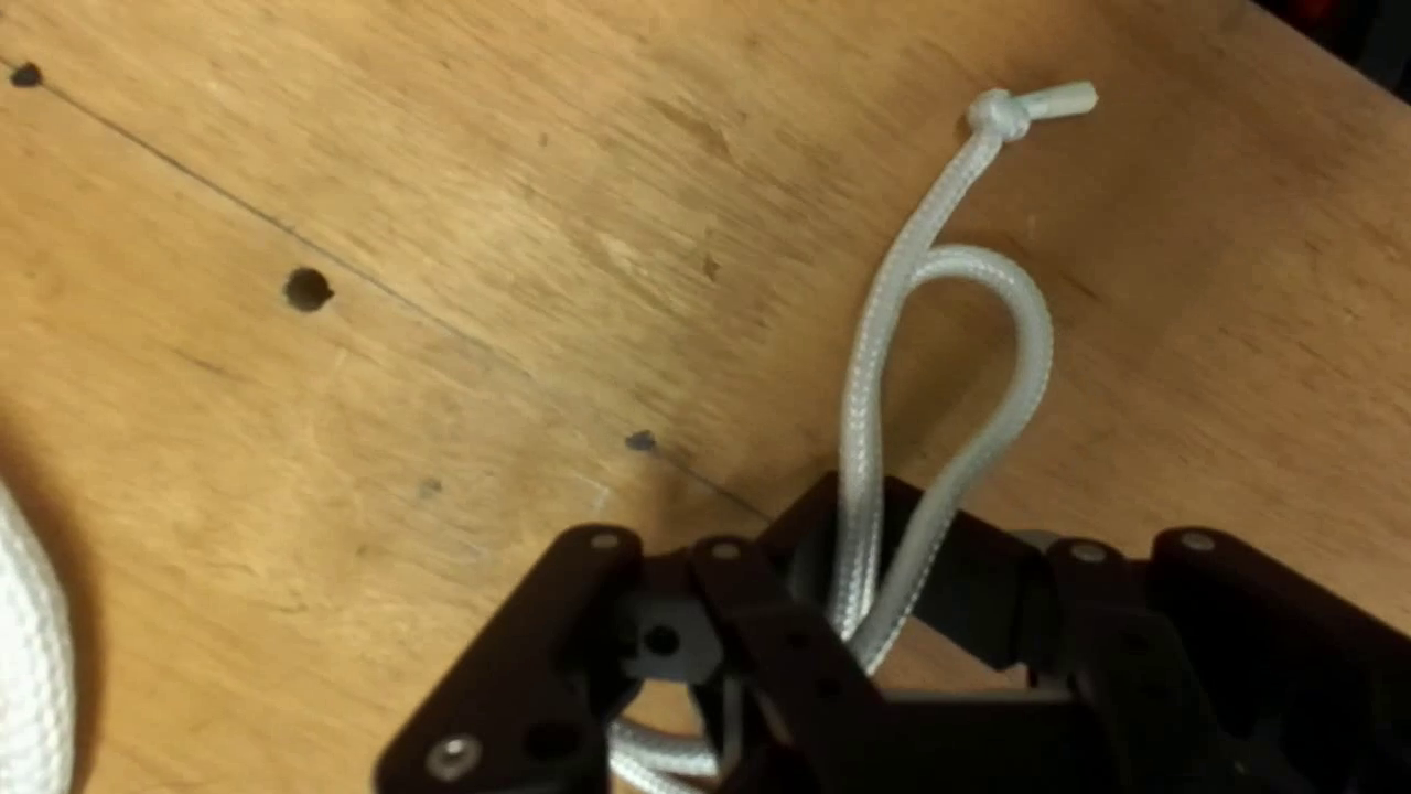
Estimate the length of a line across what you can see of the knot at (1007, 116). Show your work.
Physical size ≈ 1.2 cm
Edge pixels: (971, 105), (1030, 124)
Apparent size = √((1030 - 971)² + (124 - 105)²) = 62 px
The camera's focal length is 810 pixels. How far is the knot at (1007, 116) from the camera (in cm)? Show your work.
Distance = focal length × physical size / apparent size = 810 × 1.2 / 62 = 15.7 cm
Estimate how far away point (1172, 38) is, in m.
0.165
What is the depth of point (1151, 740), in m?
0.078
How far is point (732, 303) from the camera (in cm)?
17.3
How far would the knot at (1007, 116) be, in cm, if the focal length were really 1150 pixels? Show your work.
Distance = focal length × physical size / apparent size = 1150 × 1.2 / 62 = 22.3 cm
